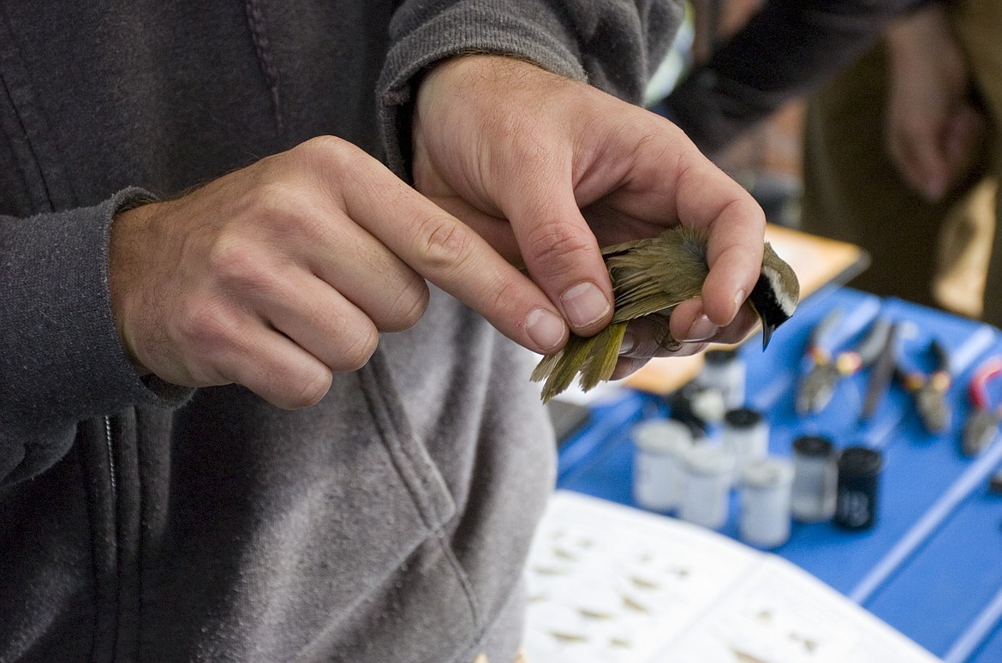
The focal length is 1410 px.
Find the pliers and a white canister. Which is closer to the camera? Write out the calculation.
Pliers: pixel (836, 363), depth ≈ 89.4 cm
White canister: pixel (659, 462), depth ≈ 78.8 cm
Depths: 78.8 < 89.4
Closer to the camera: white canister
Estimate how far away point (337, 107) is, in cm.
53.9
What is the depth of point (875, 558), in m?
0.742
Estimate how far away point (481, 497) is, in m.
0.579
